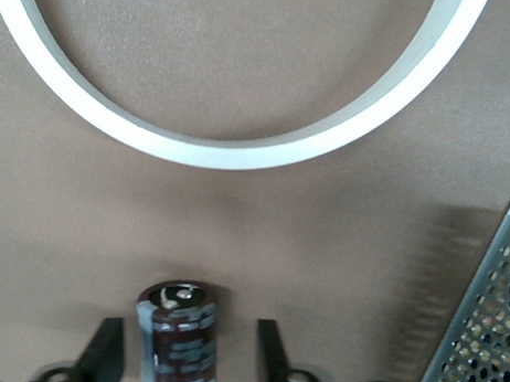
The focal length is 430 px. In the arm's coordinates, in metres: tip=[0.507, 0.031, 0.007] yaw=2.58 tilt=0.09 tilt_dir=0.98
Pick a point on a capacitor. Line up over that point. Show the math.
Capacitor: pixel (176, 310)
Spot straight below the gripper: (188, 356)
Error right in the image: about -0.004 m
Error up in the image: about 0.023 m
Image right, in the arm's axes = (cos(yaw), sin(yaw)) = (cos(2.58), sin(2.58)) = (-0.846, 0.533)
Image up, in the arm's axes = (-sin(yaw), cos(yaw)) = (-0.533, -0.846)
Move = error right * image right + error up * image up = -0.004 * (-0.846, 0.533) + 0.023 * (-0.533, -0.846) = (-0.009, -0.022) m
Goal = tip + move = (0.507, 0.031) + (-0.009, -0.022) = (0.498, 0.009) m
Distance to move = sqrt((-0.009)^2 + (-0.022)^2) = 0.024 m
Lined up to begin with (within 0.02 m)? 0.024 >= 0.02, so no
